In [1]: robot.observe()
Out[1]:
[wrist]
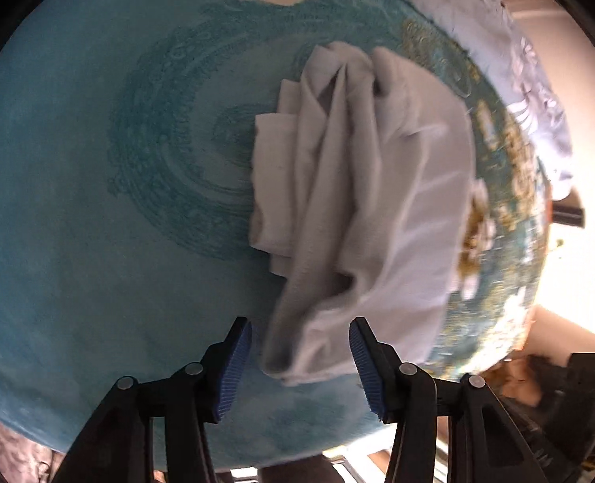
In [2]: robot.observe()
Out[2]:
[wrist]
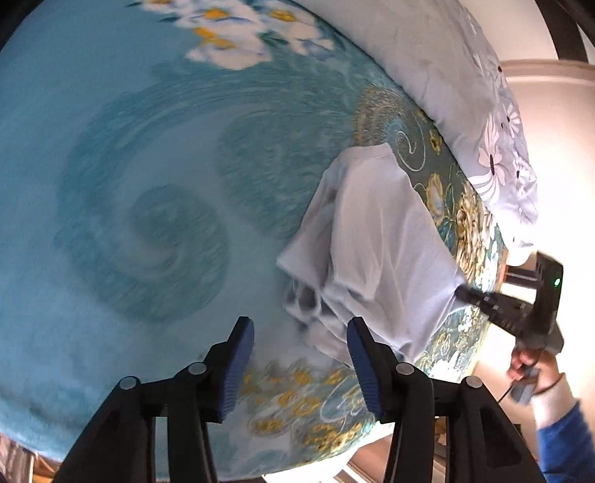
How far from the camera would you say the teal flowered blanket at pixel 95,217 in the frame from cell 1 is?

11.0 cm

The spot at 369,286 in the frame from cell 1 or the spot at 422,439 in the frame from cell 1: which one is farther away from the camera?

The spot at 369,286 in the frame from cell 1

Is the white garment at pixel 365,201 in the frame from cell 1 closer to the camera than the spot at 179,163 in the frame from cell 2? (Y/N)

Y

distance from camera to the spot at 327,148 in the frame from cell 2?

22.4 cm

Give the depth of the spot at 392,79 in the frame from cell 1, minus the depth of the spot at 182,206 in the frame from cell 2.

-4.0 cm

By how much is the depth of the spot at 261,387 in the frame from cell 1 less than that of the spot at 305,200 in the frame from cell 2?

4.5 cm

